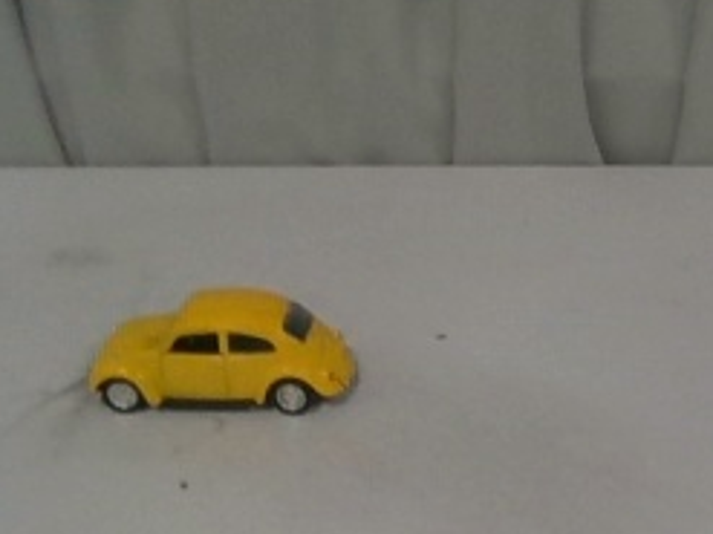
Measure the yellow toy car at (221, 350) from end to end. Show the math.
True size ≈ 11.7 cm
Edges: (105, 349), (351, 353)
Apparent size = √((351 - 105)² + (353 - 349)²) = 246 px
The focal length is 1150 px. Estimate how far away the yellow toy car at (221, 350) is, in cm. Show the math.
Depth = focal length × true size / apparent size = 1150 × 11.7 / 246 = 54.7 cm
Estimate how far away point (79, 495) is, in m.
0.516
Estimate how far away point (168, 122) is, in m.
0.708
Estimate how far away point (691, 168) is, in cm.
76.9
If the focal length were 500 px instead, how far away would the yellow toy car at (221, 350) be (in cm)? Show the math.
Depth = focal length × true size / apparent size = 500 × 11.7 / 246 = 23.8 cm
